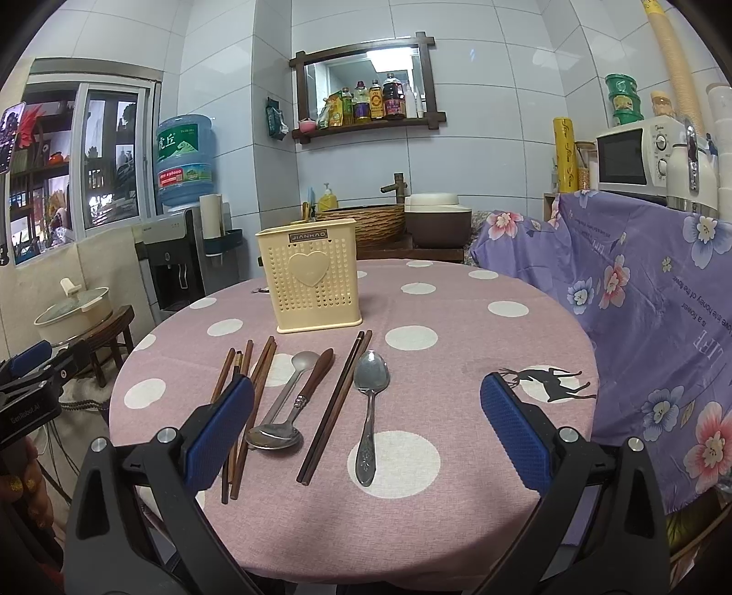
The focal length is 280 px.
| nearer item, the cream perforated utensil holder at pixel (311, 284) vs the wooden-handled utensil at pixel (316, 375) | The wooden-handled utensil. |
| depth reading for the steel spoon at pixel (372, 403) | 26 centimetres. |
| the spot at (451, 69) rearward offset from the round pink polka-dot table at pixel (458, 366) | 72 centimetres. |
| farther from camera (the spot at (409, 124) vs the basin at pixel (366, 220)) | The spot at (409, 124). |
| depth at the spot at (395, 172) | 128 centimetres. |
